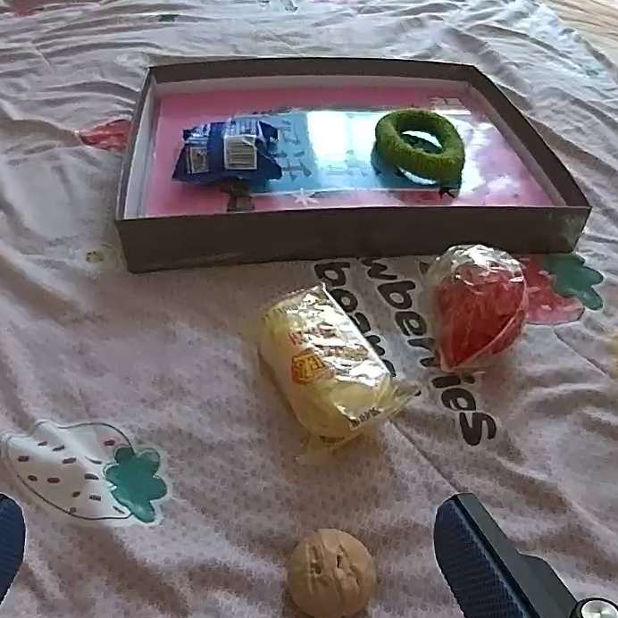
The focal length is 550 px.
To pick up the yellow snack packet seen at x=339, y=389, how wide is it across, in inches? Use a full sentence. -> The real width of the yellow snack packet seen at x=339, y=389 is roughly 1.8 in.
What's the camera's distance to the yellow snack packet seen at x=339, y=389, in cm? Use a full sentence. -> Seen from the camera, the yellow snack packet seen at x=339, y=389 lies at a depth of 22.5 cm.
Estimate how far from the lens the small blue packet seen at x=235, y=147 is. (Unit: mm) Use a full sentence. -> The depth of the small blue packet seen at x=235, y=147 is 349 mm.
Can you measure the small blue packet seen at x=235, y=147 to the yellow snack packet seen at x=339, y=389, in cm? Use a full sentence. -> The distance from the small blue packet seen at x=235, y=147 to the yellow snack packet seen at x=339, y=389 is 19.9 cm.
